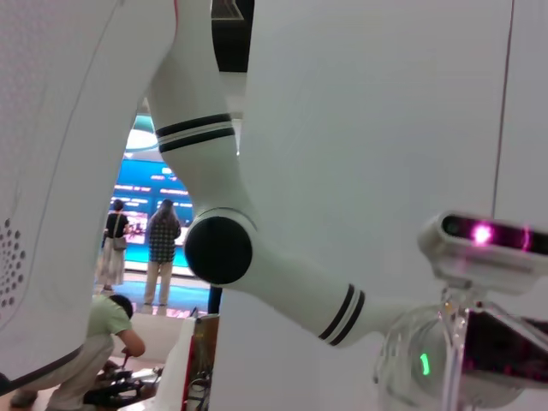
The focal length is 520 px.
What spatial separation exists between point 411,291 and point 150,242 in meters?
4.253

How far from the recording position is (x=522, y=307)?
2.305 feet

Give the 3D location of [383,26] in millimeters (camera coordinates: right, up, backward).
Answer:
(151, 264, -761)

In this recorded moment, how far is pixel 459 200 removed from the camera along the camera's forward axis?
72.6cm

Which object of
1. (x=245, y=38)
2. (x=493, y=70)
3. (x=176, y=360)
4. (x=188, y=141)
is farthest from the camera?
(x=245, y=38)

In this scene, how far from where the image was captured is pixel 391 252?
74.7 centimetres

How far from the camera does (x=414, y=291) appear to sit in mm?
736

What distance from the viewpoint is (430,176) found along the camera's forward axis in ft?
2.418

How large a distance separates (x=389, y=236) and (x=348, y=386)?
8.88 inches

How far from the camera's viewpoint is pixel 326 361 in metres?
0.767

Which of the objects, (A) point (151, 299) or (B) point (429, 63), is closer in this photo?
(B) point (429, 63)

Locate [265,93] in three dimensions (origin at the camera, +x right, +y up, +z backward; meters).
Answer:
(-0.021, 0.175, -0.800)

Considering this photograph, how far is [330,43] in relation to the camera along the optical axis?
2.555 ft

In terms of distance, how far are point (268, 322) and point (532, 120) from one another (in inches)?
18.58

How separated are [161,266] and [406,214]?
419.5 centimetres

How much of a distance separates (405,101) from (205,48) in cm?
39.2

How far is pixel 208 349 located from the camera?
80.78 inches

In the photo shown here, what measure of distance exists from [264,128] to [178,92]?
1.188 feet

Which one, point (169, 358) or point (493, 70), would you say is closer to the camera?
point (493, 70)

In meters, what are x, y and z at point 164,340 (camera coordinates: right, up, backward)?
(-0.871, -1.010, -3.955)

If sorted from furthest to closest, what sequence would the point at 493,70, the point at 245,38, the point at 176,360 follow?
the point at 245,38 > the point at 176,360 > the point at 493,70

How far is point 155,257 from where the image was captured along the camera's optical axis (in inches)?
186.36

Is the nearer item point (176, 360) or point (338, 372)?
point (338, 372)
